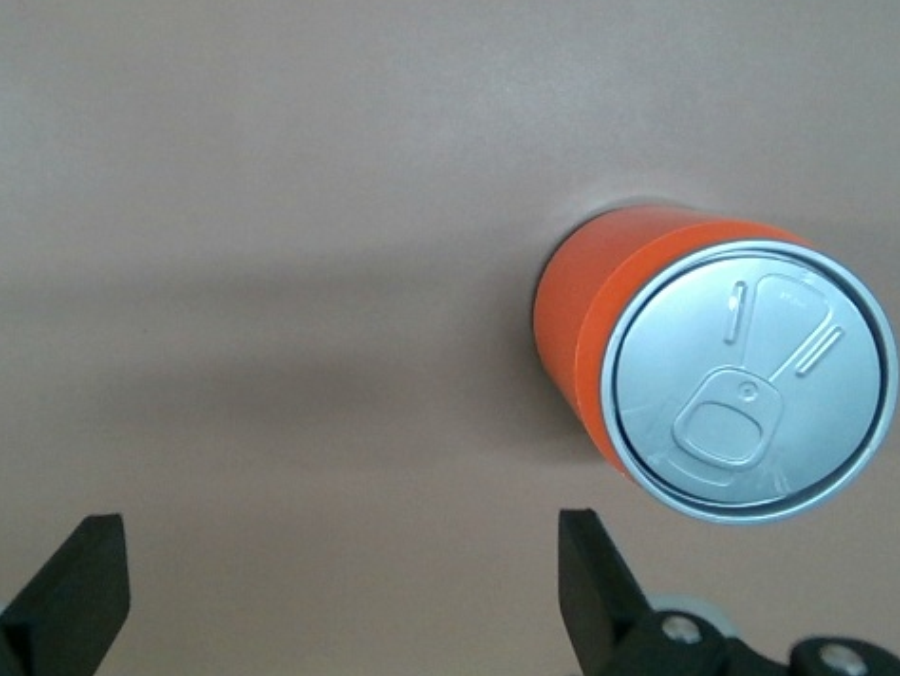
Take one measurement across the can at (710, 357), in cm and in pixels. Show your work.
True span: about 16.5 cm
Edges: (630, 478), (793, 234)
Span in pixels = sqrt((793 - 630)^2 + (478 - 234)^2) = 293 px
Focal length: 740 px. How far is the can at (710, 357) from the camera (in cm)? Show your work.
Distance from the camera = focal length * true span / span in pixels = 740 * 16.5 / 293 = 41.7 cm
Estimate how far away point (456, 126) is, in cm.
59.8
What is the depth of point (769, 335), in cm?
40.6
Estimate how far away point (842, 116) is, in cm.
58.0
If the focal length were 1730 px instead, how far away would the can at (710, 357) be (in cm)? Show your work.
Distance from the camera = focal length * true span / span in pixels = 1730 * 16.5 / 293 = 97.4 cm
